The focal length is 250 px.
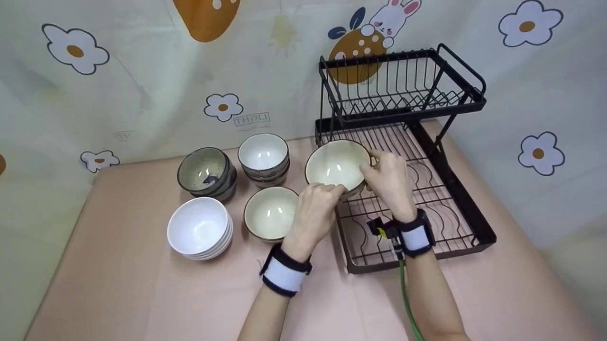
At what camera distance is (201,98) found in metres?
0.547

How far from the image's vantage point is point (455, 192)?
0.563m

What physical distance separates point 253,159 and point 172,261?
27.8cm

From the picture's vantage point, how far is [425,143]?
2.122 ft

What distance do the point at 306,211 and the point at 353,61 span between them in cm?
33.8

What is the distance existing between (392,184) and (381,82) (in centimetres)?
38.9

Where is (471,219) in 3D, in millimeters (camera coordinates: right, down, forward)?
(348, 107, 524)

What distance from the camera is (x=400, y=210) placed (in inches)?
14.43

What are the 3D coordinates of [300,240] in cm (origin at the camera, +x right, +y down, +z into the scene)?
(-1.1, 10.8, 37.5)

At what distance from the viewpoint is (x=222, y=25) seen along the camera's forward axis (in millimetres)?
412

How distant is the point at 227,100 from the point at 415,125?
1.638 ft

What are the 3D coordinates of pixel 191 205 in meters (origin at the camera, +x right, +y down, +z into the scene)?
(-0.231, 0.072, 0.494)

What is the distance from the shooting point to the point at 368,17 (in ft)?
1.574

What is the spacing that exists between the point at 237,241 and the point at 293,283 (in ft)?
0.743

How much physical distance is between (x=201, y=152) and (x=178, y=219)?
17.2cm

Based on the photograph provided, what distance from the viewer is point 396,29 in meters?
0.510

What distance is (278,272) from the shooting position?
0.368 meters

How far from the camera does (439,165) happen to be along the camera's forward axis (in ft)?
1.967
